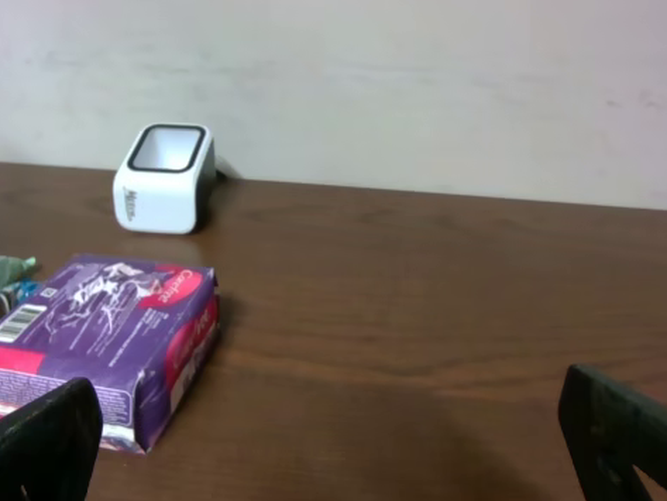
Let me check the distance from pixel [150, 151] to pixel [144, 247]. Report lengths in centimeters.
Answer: Somewhere around 10.8 centimeters.
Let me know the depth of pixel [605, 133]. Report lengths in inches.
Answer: 21.5 inches, roughly.
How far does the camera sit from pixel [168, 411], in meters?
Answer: Looks like 0.274 meters.
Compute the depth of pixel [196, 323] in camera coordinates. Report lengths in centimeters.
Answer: Maybe 30.0 centimeters.
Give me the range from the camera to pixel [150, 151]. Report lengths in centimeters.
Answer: Approximately 48.6 centimeters.
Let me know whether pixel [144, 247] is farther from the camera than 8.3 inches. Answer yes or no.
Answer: Yes.
